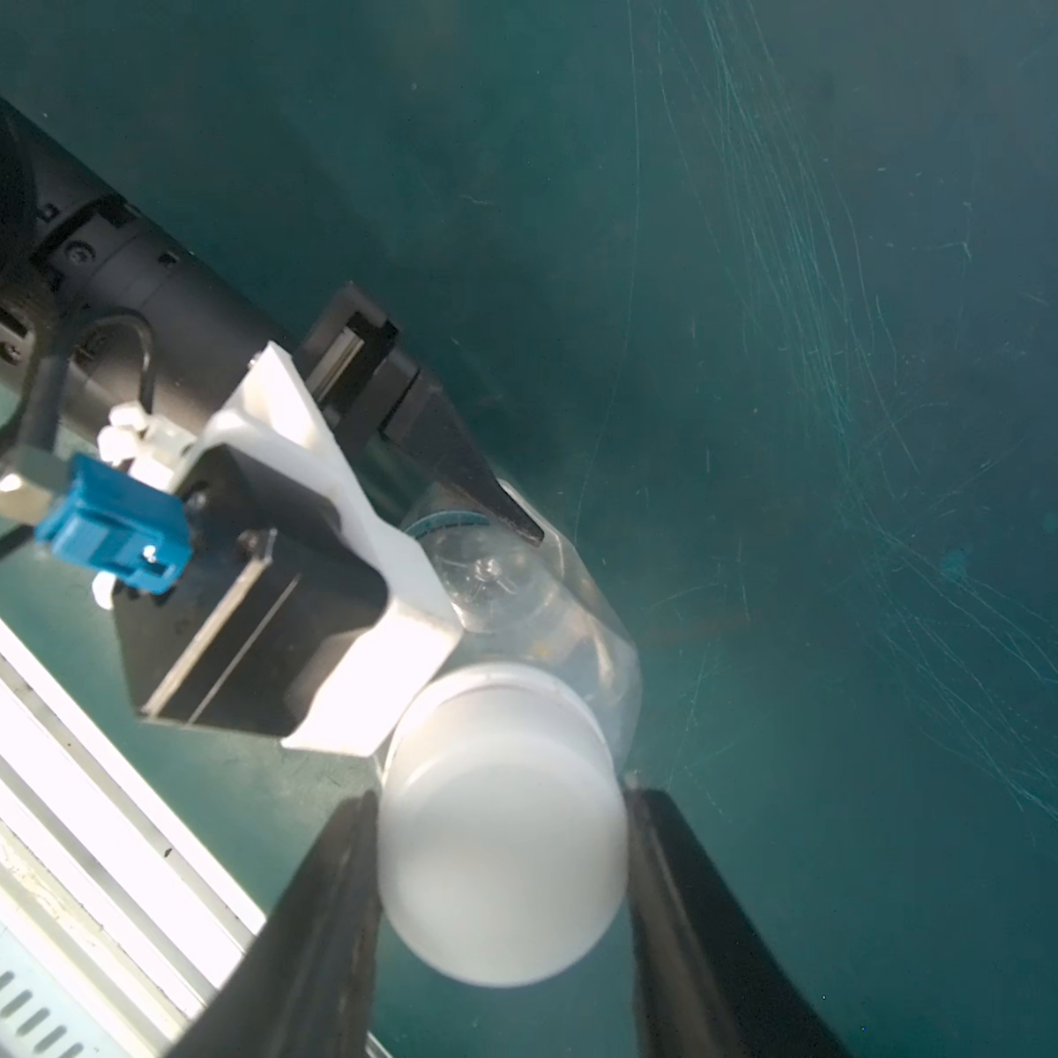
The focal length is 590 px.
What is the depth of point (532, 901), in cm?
8.5
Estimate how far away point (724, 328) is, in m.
0.249
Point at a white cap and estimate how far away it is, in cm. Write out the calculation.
Pixel: (500, 851)
Edges: (378, 836), (627, 836)
Size in pixels = 627 - 378 = 249 px
Physical size ≈ 3.6 cm
Distance = focal length × physical size / size in pixels = 590 × 3.6 / 249 = 8.5 cm
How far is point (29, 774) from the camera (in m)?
0.259
